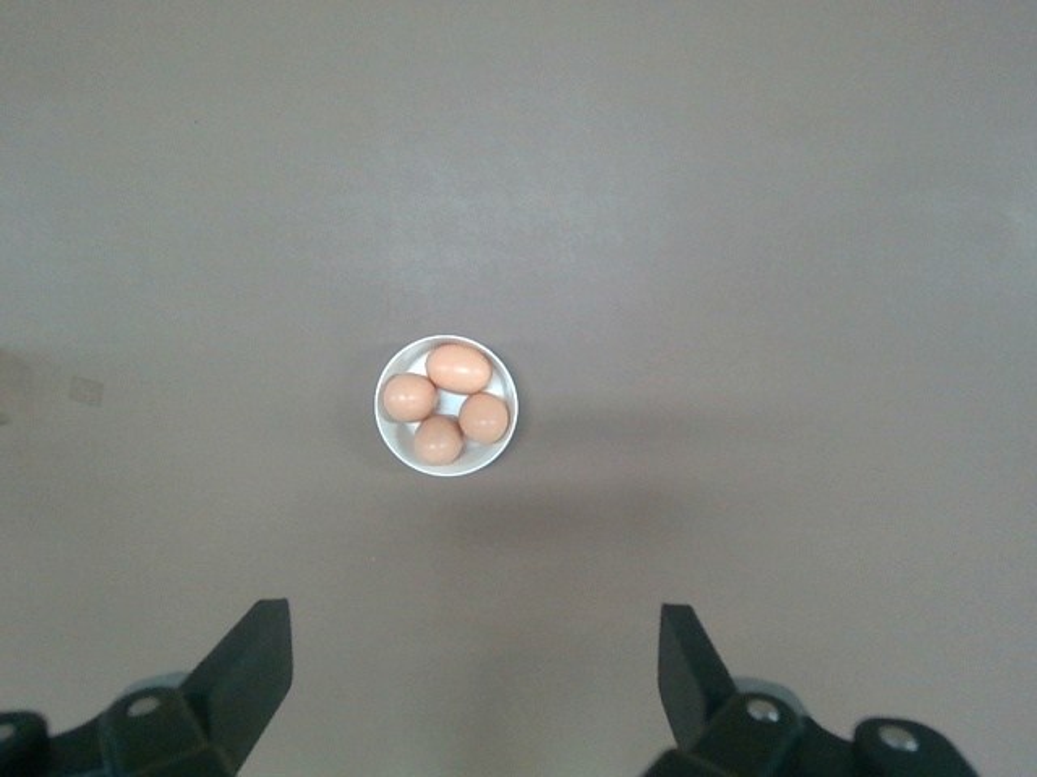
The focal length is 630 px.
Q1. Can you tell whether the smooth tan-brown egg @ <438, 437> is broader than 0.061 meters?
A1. no

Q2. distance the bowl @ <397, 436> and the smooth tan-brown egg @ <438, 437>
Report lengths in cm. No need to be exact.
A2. 4

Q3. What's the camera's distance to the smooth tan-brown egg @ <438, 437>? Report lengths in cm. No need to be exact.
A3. 53

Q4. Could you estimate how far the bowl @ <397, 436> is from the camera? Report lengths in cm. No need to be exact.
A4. 54

